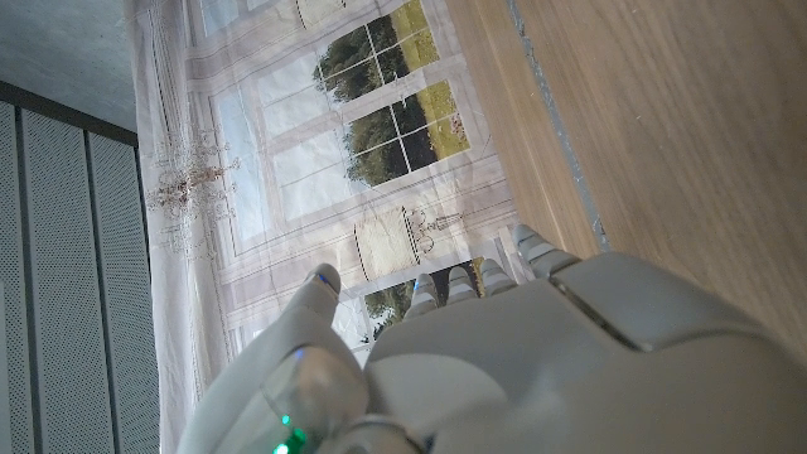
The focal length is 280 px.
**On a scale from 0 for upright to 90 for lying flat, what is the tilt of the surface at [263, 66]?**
1 degree

